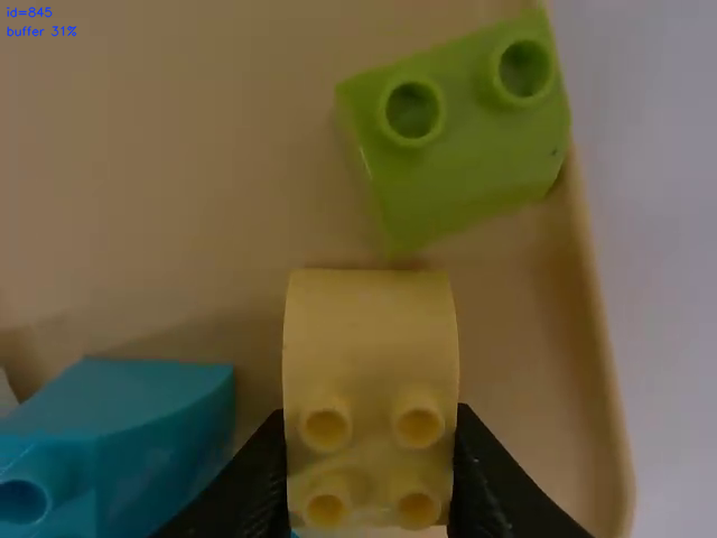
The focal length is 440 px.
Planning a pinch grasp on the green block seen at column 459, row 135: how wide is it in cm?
3.4

